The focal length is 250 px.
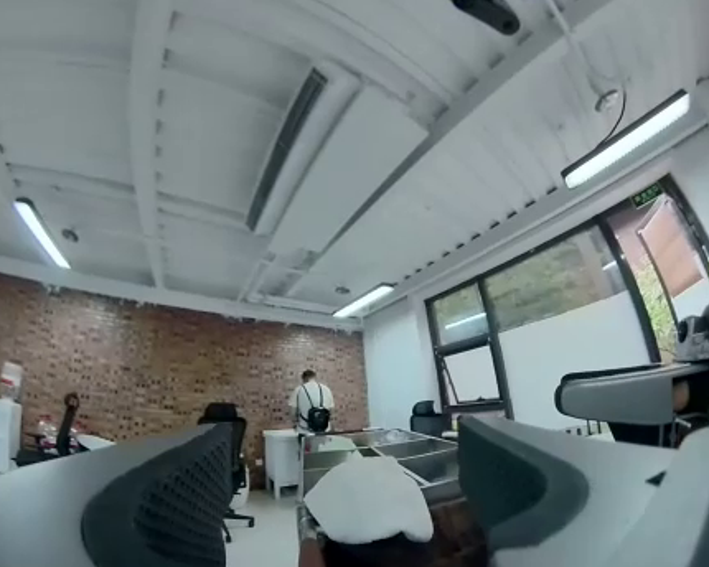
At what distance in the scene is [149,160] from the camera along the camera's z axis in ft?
4.79

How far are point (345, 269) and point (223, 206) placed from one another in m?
1.76

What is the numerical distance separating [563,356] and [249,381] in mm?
3984

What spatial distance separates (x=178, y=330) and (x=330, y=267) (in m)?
2.29

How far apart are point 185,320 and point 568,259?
4956 mm

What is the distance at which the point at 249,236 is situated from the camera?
100.10 inches

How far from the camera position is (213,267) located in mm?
2969

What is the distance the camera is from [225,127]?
4.813ft

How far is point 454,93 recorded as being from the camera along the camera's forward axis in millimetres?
1378

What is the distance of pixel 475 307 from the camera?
3.24m

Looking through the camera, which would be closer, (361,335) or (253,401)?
(253,401)

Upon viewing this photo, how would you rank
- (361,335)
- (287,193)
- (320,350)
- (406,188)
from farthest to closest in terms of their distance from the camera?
(361,335) > (320,350) > (406,188) > (287,193)

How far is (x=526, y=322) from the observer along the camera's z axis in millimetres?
2648

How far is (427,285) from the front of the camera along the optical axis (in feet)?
12.22

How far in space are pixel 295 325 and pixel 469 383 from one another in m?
2.78

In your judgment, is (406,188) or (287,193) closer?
(287,193)

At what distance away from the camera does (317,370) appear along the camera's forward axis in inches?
152.27

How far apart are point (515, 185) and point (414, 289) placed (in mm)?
1976

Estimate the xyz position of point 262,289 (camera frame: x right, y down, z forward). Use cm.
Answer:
(-138.4, 7.9, 362.3)

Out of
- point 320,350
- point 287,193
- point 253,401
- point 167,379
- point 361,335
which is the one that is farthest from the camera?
point 361,335

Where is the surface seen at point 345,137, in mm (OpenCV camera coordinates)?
(-50, -842, 1327)

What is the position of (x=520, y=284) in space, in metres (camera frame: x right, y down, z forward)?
(2.086, -0.010, 2.809)

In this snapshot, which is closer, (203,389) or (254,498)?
(254,498)
